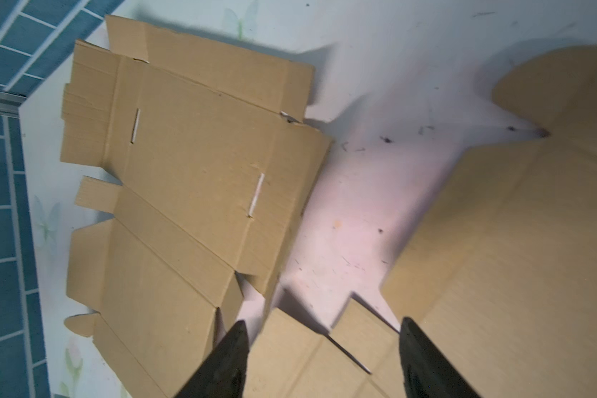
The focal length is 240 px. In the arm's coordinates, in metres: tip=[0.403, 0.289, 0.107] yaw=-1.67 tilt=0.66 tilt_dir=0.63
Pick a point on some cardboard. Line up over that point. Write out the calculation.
Cardboard: pixel (523, 273)
Spot straight below the gripper: (373, 270)
Offset right in the image ≈ 0.085 m
Offset up in the image ≈ 0.008 m
Image right, in the arm's axes = (cos(yaw), sin(yaw)) = (cos(-1.67), sin(-1.67)) = (-0.099, -0.995)
Image up, in the arm's axes = (-sin(yaw), cos(yaw)) = (0.995, -0.099)
Move = offset right × image right + offset up × image up = 0.085 × (-0.099, -0.995) + 0.008 × (0.995, -0.099) = (0.000, -0.085) m
Target = tip + move = (0.403, 0.289) + (0.000, -0.085) = (0.403, 0.204) m
Distance to move = √(0.000² + (-0.085)²) = 0.085 m
Lined up before the move (within 0.02 m)? 0.085 ≥ 0.02, so no
